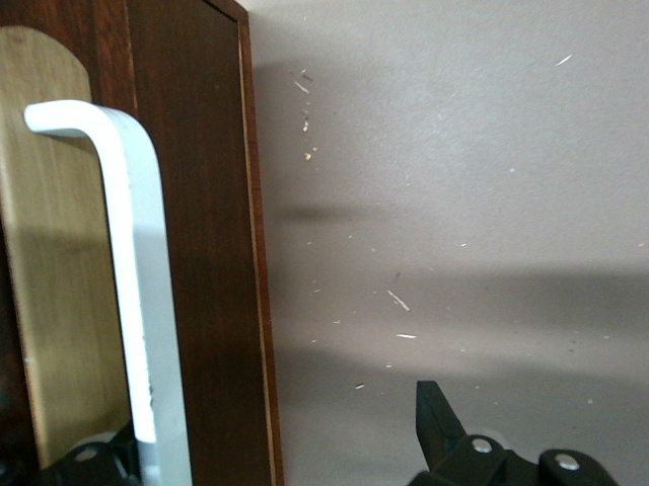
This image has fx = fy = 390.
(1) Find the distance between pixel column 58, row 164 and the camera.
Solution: Estimated at 12 cm.
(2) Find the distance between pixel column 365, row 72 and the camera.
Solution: Estimated at 22 cm.
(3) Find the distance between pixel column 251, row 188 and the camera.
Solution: Estimated at 25 cm.
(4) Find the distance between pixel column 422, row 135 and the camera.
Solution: Estimated at 22 cm.
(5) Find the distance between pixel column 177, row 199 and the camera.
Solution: Estimated at 18 cm.
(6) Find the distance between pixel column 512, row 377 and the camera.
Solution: Estimated at 22 cm.
